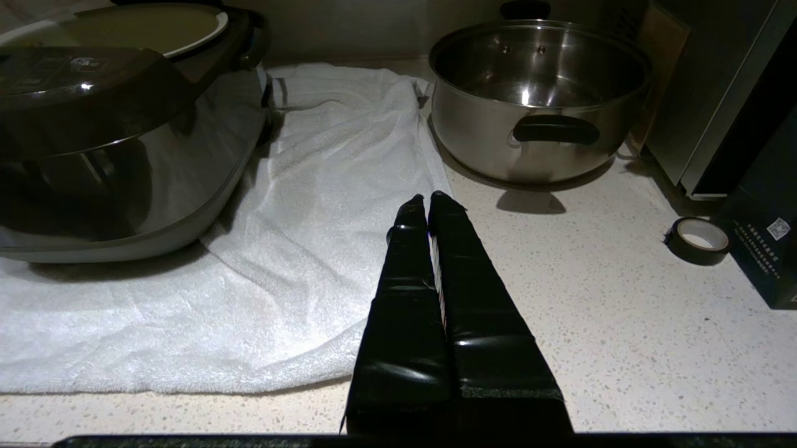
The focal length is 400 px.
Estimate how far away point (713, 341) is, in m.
0.35
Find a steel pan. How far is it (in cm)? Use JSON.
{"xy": [538, 93], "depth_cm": 58.1}
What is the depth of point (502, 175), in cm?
47.2
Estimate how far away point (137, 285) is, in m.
0.39
